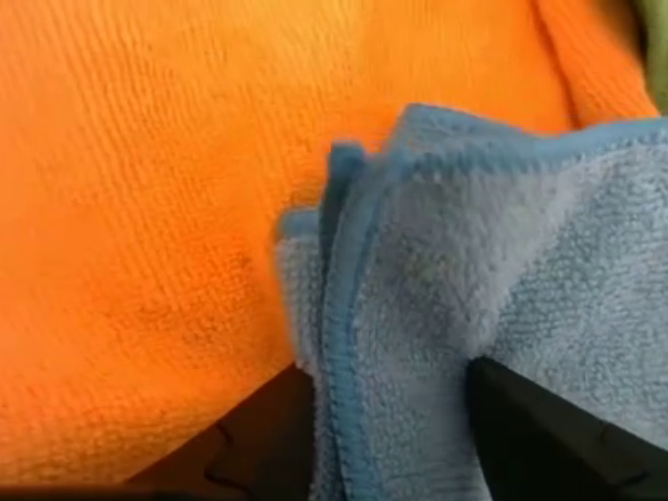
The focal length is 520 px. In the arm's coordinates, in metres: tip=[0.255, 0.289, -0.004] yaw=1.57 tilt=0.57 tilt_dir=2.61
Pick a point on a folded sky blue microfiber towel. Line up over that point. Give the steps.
Folded sky blue microfiber towel: pixel (532, 302)
Going straight down, the gripper lands at: (400, 377)
Offset right in the picture: about 0.025 m
Offset up in the picture: about 0.016 m
Picture right, in the arm's axes = (cos(yaw), sin(yaw)) = (cos(1.57), sin(1.57)) = (0.001, 1.000)
Picture up, in the arm's axes = (-sin(yaw), cos(yaw)) = (-1.000, 0.001)
Move = offset right * picture right + offset up * picture up = 0.025 * (0.001, 1.000) + 0.016 * (-1.000, 0.001) = (-0.016, 0.025) m
Goal = tip + move = (0.255, 0.289) + (-0.016, 0.025) = (0.239, 0.314) m
Length of the move = sqrt((-0.016)^2 + 0.025^2) = 0.030 m
Already lined up (within 0.02 m)? 0.030 >= 0.02, so no
